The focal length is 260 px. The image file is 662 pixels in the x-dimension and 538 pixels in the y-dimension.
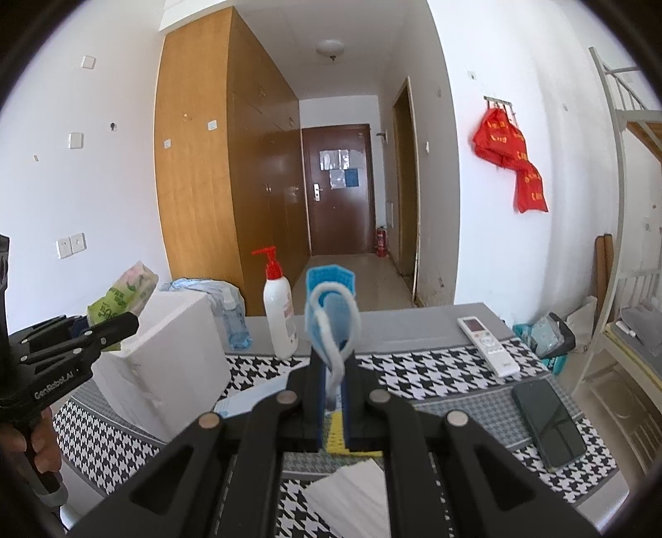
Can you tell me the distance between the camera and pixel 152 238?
133.9 centimetres

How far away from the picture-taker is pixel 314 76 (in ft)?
7.890

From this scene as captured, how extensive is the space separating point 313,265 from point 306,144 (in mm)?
1868

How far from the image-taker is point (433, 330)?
49.0 centimetres

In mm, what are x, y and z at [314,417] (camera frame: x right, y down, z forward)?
(-5, 41, 69)

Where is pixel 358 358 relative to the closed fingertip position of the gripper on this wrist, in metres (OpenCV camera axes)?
(0.047, 0.098, 0.302)

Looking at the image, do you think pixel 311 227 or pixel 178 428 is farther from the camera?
pixel 311 227

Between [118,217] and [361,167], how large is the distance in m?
3.290

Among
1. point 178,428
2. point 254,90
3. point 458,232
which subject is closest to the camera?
point 178,428

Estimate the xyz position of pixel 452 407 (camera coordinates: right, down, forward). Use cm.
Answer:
(17.0, 17.7, 29.6)

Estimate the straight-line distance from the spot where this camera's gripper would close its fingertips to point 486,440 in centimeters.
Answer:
9.0

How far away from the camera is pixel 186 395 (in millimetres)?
271

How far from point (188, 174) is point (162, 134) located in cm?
40.1

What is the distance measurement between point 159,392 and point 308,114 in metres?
4.071

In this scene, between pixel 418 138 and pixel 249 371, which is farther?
pixel 418 138

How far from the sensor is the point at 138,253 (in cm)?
121.2

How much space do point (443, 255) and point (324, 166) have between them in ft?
8.873

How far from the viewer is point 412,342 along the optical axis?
1.520 feet

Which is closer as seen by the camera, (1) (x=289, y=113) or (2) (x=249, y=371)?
(2) (x=249, y=371)

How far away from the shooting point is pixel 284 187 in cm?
251.8

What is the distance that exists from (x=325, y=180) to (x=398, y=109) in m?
1.671

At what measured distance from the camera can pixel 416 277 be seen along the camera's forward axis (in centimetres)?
218.3

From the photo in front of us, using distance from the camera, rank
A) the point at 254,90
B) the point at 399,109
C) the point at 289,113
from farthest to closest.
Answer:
the point at 289,113, the point at 399,109, the point at 254,90

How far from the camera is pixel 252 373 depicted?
1.344ft

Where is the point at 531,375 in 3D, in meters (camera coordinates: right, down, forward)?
(0.341, 0.159, 0.310)

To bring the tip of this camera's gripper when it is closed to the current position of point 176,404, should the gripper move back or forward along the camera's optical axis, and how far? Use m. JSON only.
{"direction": "forward", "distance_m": 0.120}

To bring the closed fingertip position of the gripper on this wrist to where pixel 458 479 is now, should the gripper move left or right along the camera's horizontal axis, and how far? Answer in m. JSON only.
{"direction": "right", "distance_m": 0.030}
